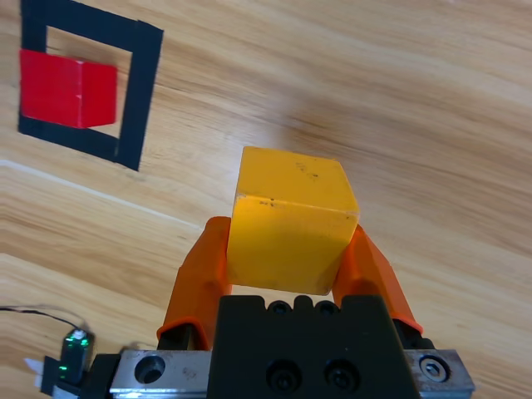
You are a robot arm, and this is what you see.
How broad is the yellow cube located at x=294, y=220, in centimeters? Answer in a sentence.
Width-wise, the yellow cube located at x=294, y=220 comes in at 4.1 centimeters.

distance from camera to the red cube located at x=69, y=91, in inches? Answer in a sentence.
From where the picture was taken, the red cube located at x=69, y=91 is about 7.8 inches away.

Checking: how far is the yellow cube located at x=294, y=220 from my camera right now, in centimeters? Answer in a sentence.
From where the picture was taken, the yellow cube located at x=294, y=220 is about 10.8 centimeters away.

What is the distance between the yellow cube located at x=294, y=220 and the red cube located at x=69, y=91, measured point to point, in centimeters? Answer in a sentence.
The red cube located at x=69, y=91 lies at a distance from the yellow cube located at x=294, y=220 of about 17.6 centimeters.

